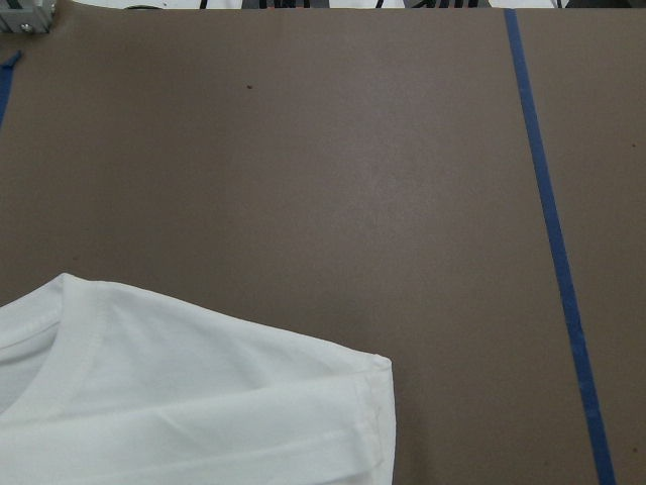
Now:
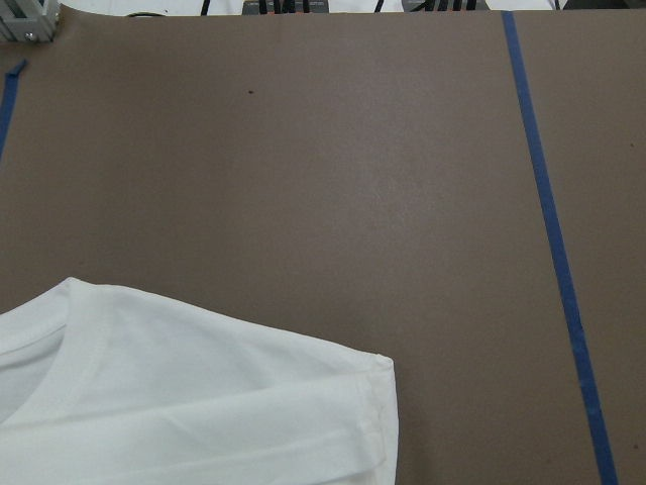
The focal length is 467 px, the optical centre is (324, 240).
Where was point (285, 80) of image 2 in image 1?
[284, 75]
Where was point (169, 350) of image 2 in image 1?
[164, 348]
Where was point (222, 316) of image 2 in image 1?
[218, 314]
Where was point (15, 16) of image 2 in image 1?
[10, 7]
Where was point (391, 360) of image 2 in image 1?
[389, 360]
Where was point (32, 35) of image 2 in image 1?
[28, 26]
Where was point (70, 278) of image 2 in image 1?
[63, 274]
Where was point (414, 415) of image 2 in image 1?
[412, 416]
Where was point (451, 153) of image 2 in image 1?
[452, 151]
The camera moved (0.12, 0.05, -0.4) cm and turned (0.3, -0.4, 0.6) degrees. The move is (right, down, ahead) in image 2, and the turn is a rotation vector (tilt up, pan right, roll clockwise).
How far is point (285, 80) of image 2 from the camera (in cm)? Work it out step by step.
Same point in image 1: (284, 75)
Lens distortion: small
Without the rotation = (284, 75) rotated by (-0.3, 0.4, -0.6) degrees = (286, 78)
Disparity in y = 78 − 80 = -2 px, too small to triangulate
Depth ≈ 37.0 cm
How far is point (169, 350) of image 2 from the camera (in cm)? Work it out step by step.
Same point in image 1: (164, 348)
Lens distortion: small
Without the rotation = (164, 348) rotated by (-0.3, 0.4, -0.6) degrees = (169, 352)
Disparity in y = 352 − 350 = 2 px, too small to triangulate
Depth ≈ 29.1 cm
